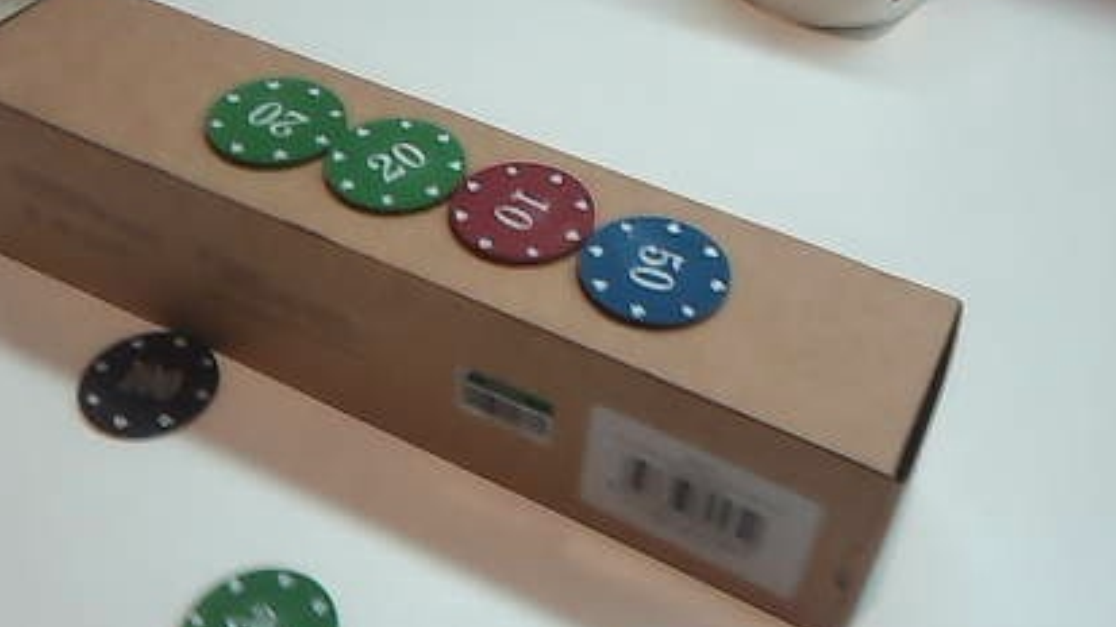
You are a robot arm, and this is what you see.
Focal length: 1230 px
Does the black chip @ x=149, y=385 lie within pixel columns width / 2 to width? no
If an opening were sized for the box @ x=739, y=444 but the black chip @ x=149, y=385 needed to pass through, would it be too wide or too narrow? too wide
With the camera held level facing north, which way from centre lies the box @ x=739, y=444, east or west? east
